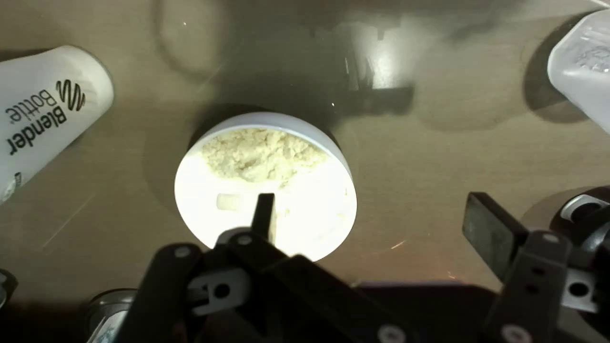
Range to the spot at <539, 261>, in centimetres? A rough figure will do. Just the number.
10

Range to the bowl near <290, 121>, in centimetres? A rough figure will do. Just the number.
29

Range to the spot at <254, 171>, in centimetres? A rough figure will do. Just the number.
29

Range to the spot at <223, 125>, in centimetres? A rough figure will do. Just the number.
29

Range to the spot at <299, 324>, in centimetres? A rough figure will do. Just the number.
9

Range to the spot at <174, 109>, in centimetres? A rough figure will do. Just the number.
34

